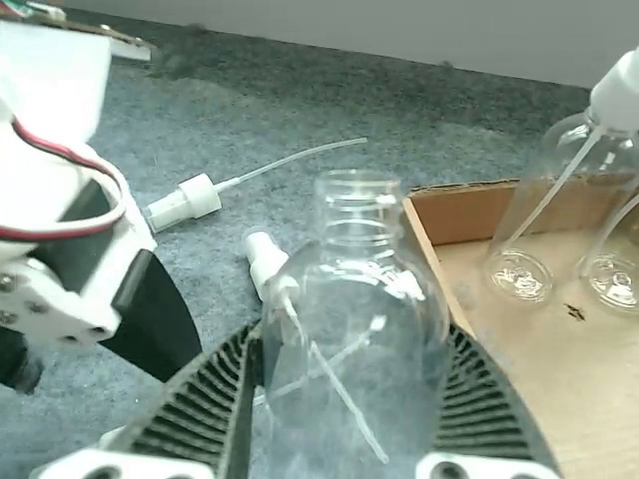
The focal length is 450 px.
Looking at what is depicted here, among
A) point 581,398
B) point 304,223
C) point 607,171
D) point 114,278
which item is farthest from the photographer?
point 304,223

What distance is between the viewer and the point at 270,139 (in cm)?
33.0

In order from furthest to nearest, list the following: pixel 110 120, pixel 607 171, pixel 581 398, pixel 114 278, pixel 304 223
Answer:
pixel 110 120
pixel 304 223
pixel 581 398
pixel 607 171
pixel 114 278

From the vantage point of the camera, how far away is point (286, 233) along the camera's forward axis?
0.875 feet

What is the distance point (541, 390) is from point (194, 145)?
0.863 ft

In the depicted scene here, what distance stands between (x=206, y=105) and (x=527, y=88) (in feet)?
0.901

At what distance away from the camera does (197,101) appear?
1.183ft

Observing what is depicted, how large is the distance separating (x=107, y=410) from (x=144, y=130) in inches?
8.28

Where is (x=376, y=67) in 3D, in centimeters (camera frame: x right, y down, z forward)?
(4.1, -15.7, 41.1)

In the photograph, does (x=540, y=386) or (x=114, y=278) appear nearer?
(x=114, y=278)

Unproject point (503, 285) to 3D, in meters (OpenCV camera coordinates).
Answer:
(0.093, 0.025, 0.243)

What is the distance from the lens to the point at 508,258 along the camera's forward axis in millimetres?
258

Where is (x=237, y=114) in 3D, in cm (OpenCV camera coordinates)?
(-7.3, -9.8, 35.0)

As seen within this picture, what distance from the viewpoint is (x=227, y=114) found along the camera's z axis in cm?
35.0

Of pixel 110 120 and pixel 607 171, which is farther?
pixel 110 120

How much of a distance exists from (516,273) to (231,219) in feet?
0.551

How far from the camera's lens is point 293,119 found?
34.9cm

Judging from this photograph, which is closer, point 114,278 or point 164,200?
point 114,278

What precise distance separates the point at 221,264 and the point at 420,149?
0.170 meters

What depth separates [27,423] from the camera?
0.613 ft

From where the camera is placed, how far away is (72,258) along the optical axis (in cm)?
11.3

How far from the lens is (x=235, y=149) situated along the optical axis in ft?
1.049

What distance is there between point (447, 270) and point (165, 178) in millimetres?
188
